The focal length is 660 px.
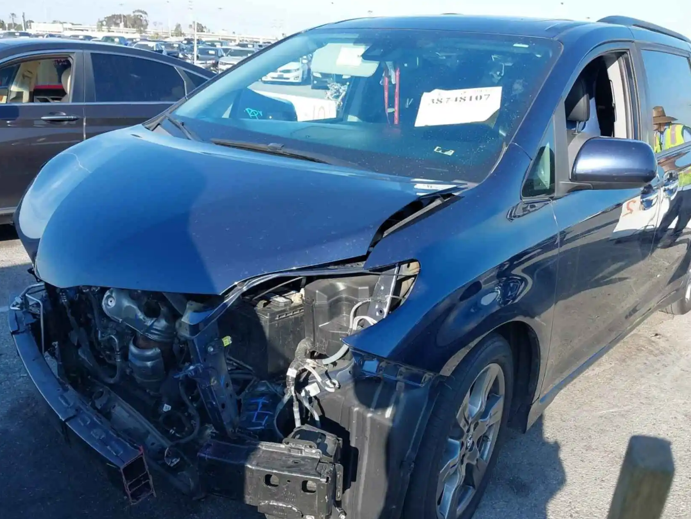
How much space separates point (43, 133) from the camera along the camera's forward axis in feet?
18.8

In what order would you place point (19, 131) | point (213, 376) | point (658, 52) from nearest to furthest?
point (213, 376)
point (658, 52)
point (19, 131)

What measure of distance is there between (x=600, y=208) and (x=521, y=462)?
1.26 meters

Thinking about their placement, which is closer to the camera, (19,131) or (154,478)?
(154,478)

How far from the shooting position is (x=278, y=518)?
6.76 feet

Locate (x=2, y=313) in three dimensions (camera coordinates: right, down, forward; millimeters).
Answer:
(-2232, 352, 4322)

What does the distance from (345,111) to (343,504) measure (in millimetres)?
1787

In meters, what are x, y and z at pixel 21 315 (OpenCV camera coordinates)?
(-1.34, 0.23, 2.75)

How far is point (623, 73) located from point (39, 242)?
2.84 m

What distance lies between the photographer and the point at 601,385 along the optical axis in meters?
4.01

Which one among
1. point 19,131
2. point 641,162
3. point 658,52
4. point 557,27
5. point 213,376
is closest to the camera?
point 213,376

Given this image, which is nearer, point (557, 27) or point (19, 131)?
point (557, 27)

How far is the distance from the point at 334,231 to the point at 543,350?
3.82 ft

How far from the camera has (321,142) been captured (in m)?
2.81

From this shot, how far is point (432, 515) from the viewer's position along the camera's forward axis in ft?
7.63

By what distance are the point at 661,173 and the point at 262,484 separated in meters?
2.71

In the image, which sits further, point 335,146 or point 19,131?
point 19,131

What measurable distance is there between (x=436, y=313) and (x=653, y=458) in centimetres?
81

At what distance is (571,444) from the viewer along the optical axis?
3.37 meters

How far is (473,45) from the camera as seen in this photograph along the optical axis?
3.04 m

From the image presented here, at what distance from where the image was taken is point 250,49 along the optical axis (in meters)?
33.4

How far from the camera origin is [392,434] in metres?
2.05

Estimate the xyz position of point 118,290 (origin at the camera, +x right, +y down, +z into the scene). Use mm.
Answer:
(-787, 108, 2302)
